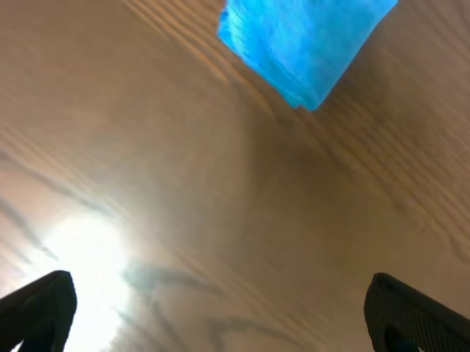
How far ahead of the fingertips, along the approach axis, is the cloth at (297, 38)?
0.263 m

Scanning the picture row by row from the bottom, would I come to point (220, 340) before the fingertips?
yes

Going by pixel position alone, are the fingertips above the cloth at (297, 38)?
no

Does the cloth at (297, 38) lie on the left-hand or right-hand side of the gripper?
right

